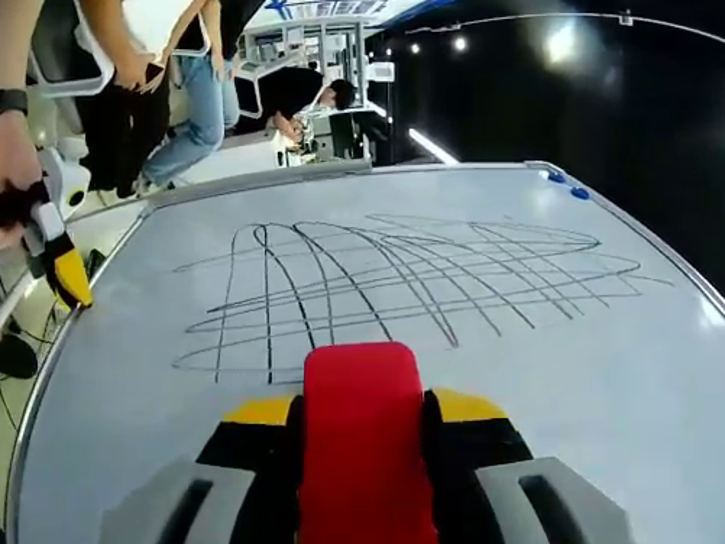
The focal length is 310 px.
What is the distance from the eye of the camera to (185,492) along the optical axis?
0.165ft

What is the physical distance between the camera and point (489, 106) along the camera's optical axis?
2.457 m

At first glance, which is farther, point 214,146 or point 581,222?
point 214,146

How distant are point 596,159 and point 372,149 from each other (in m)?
3.901

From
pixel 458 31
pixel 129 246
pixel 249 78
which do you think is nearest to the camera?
pixel 129 246

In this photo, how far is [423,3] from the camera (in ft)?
7.837

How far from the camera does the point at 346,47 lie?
3.557m

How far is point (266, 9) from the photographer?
220.8 centimetres

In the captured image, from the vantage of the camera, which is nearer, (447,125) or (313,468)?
(313,468)

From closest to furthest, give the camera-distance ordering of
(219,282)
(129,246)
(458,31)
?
1. (219,282)
2. (129,246)
3. (458,31)

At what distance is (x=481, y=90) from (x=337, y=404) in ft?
10.649

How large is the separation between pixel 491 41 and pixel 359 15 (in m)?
1.840

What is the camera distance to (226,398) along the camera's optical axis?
0.440 feet

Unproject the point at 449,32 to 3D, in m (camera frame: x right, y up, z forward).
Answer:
(1.036, 2.754, 2.637)

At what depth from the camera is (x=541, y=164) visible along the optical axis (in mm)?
394

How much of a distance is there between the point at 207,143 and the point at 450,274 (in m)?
1.407

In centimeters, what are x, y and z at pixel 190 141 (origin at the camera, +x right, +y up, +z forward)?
(-82.7, 62.5, 120.5)

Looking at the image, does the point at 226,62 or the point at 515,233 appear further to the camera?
the point at 226,62

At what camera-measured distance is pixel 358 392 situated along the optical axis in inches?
4.82

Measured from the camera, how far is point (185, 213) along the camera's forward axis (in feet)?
1.021

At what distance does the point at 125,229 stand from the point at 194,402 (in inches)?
10.86

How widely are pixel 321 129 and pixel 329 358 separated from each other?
16.502 ft

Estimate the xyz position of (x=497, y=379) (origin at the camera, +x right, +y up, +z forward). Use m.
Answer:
(0.068, -0.055, 0.137)
